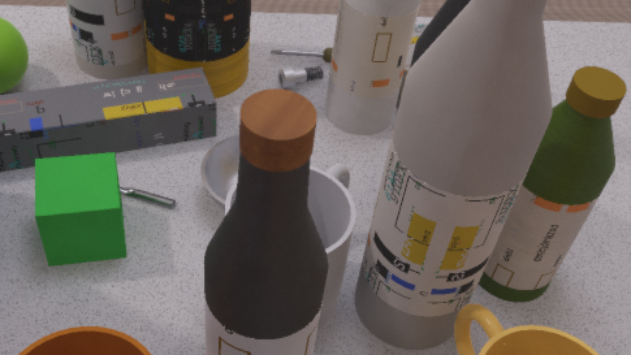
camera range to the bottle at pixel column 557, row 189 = 45.2 centimeters
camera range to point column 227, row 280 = 34.0 centimeters
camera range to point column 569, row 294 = 54.2 centimeters
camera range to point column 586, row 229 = 59.0 centimeters
